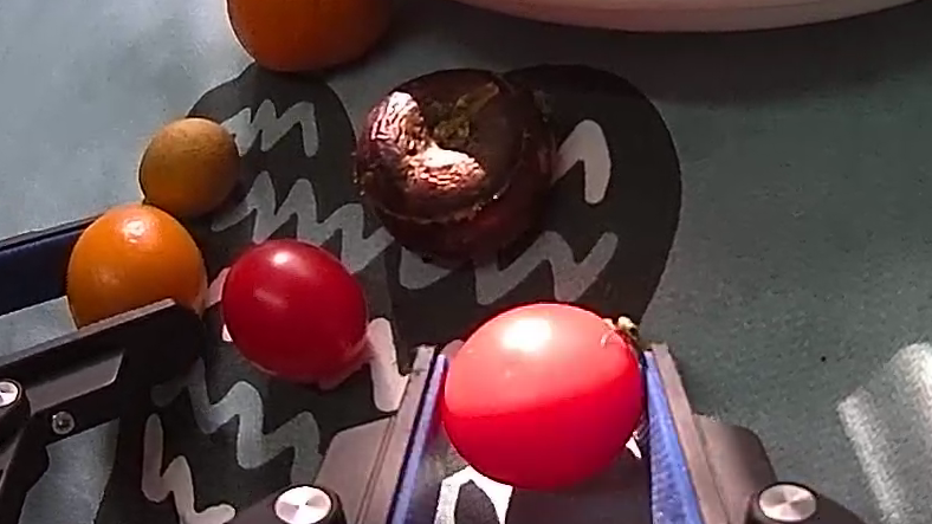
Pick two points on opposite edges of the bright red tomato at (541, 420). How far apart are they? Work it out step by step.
True span ≈ 3.0 cm
Edges: (541, 303), (541, 491)
Span in pixels = 491 - 303 = 188 px
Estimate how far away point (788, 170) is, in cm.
14.5
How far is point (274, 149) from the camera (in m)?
0.183
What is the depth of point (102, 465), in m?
0.142
